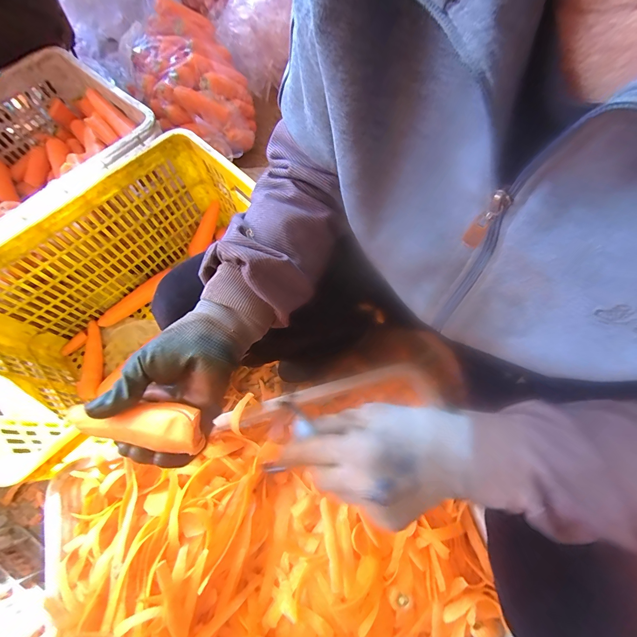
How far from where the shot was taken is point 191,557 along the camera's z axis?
37.2 cm

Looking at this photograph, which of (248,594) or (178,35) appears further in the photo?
(178,35)

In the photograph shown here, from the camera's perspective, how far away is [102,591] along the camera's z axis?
362 millimetres

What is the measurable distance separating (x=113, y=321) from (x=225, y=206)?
1.238 feet

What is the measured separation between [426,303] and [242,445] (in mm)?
337

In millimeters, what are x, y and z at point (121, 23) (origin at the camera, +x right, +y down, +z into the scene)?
(-725, -1087, 1171)

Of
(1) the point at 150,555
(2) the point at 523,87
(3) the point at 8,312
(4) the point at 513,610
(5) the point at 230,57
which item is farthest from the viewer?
(5) the point at 230,57

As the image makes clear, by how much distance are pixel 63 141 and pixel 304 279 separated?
778mm

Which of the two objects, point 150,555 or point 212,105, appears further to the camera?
point 212,105

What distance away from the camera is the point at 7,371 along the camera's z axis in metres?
0.544

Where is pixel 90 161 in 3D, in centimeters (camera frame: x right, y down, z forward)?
(-39.2, -26.9, 54.5)

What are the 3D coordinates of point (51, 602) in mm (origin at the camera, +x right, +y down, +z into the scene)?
(-302, 321, 359)

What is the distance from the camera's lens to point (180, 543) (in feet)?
1.218

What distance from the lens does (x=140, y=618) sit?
341mm

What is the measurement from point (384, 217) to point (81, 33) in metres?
1.497

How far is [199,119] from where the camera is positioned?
30.09 inches

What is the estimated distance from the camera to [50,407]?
1.863 ft

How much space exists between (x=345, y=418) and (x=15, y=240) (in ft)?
1.944

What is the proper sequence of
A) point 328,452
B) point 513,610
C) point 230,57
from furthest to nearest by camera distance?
1. point 230,57
2. point 513,610
3. point 328,452

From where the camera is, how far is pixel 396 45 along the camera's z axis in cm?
16.2

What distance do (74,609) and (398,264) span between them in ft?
1.670

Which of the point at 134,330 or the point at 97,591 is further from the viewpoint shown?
the point at 134,330

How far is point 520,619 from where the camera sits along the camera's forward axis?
32.2 cm
